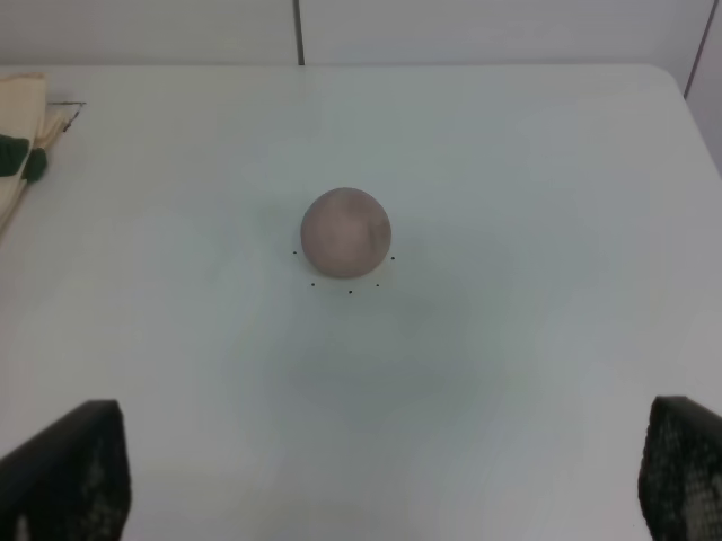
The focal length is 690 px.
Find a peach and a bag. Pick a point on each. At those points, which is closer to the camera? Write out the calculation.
Peach: pixel (348, 233), depth ≈ 47.5 cm
Bag: pixel (17, 124), depth ≈ 62.1 cm
Compare the depths: 47.5 < 62.1
Answer: peach
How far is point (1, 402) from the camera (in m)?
0.432
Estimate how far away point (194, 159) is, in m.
0.604
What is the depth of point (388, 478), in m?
0.396
